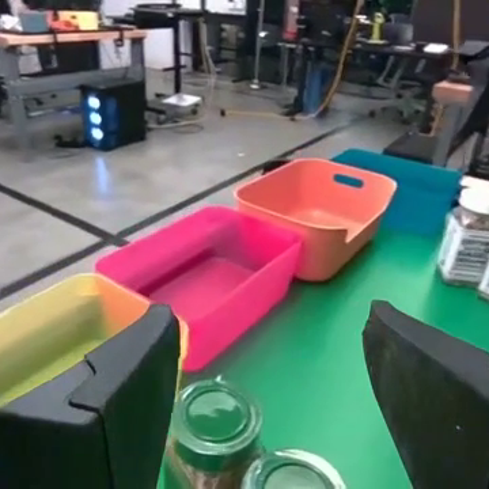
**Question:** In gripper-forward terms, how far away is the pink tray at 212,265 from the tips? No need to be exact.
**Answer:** 39 cm or so.

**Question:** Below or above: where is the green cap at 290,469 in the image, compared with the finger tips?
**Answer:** In the image, the green cap at 290,469 is below the finger tips.

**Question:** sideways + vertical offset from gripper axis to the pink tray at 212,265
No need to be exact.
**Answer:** Aligning the claw with the pink tray at 212,265 in the tool frame takes 3 cm left and 14 cm down.

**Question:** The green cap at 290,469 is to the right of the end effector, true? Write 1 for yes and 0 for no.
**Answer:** 1

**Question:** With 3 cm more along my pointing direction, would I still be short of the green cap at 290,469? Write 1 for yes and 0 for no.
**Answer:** 1

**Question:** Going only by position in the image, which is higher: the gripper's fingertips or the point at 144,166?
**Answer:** The point at 144,166 is higher in the image.

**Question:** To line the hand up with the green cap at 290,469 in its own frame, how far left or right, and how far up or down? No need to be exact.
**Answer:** It's 2 cm right and 10 cm down in the gripper's frame.

